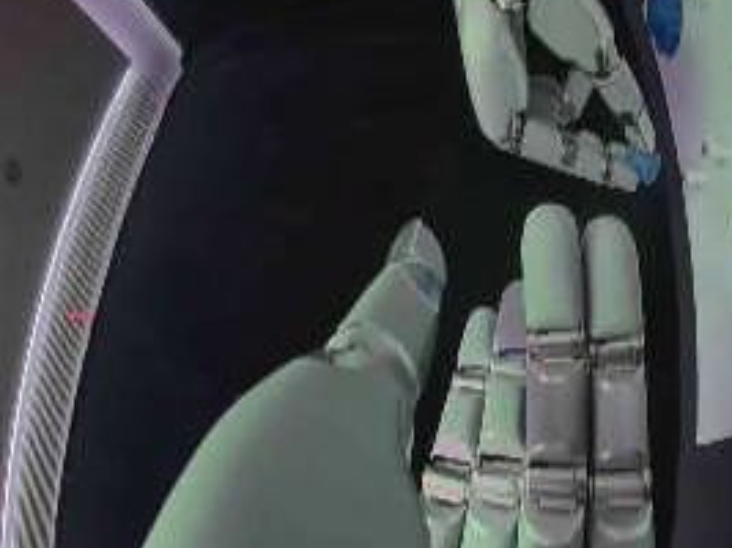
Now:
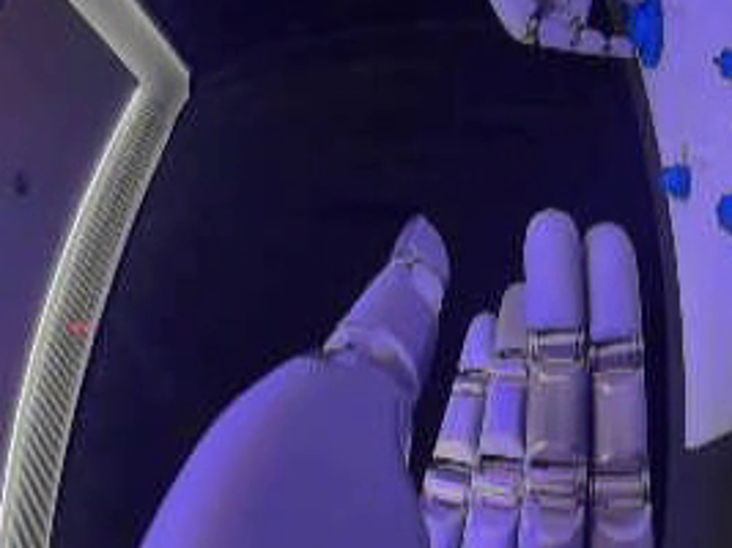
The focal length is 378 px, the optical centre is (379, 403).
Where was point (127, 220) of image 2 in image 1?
[122, 204]
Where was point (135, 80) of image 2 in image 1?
[126, 59]
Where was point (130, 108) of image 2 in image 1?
[121, 87]
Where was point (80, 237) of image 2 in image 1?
[75, 222]
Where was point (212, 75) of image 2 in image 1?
[207, 49]
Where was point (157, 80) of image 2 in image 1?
[149, 57]
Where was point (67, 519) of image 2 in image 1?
[71, 509]
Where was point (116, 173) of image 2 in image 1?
[110, 157]
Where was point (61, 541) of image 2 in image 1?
[66, 532]
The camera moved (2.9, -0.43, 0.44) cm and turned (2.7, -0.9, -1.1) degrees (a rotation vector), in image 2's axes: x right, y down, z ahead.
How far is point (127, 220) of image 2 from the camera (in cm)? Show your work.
Same point in image 1: (122, 204)
Lens distortion: too large to triangulate
Estimated depth ≈ 127.2 cm
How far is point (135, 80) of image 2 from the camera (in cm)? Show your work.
Same point in image 1: (126, 59)
Lens distortion: too large to triangulate
Estimated depth ≈ 124.4 cm
